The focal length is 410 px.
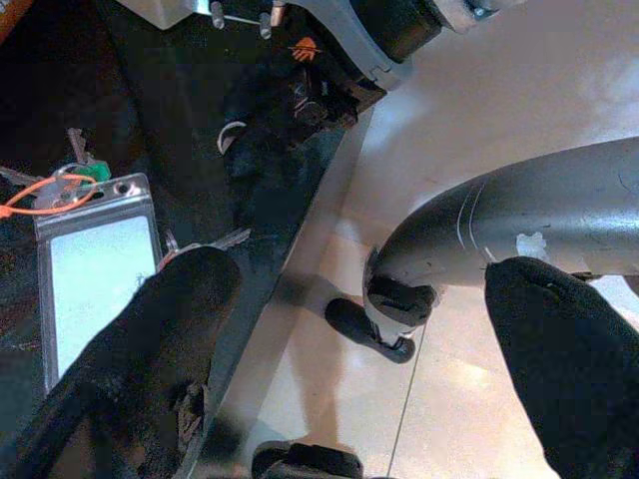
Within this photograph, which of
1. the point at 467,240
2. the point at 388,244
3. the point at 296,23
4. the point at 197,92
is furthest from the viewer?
the point at 388,244

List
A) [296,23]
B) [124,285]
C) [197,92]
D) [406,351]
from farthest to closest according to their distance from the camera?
1. [406,351]
2. [197,92]
3. [124,285]
4. [296,23]

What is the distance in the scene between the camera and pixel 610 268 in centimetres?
27.0

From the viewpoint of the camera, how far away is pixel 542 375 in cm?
7.7

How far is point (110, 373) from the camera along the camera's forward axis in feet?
0.196

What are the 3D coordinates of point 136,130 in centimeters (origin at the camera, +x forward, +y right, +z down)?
(24.6, -11.3, -6.6)

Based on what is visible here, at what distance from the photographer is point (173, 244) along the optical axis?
0.738 ft

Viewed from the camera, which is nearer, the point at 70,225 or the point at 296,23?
the point at 296,23

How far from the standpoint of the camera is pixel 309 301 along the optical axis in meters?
0.839

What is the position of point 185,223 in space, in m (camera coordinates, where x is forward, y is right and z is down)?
(0.229, -0.077, -0.009)

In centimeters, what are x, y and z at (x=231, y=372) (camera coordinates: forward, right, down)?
(21.2, -4.8, 7.0)

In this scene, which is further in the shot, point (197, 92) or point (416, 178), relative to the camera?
point (416, 178)

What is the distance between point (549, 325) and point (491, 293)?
22mm

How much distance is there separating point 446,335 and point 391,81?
760 mm

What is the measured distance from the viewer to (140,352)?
2.54 inches

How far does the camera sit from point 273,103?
0.677 feet

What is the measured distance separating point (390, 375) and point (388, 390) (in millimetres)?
29

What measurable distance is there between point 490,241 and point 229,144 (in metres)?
0.211

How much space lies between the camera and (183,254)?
0.090 metres

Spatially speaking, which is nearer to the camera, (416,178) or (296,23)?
(296,23)

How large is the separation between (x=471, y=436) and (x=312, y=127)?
2.569 ft

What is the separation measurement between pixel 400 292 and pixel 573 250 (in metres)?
0.242

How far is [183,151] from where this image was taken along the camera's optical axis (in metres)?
0.243
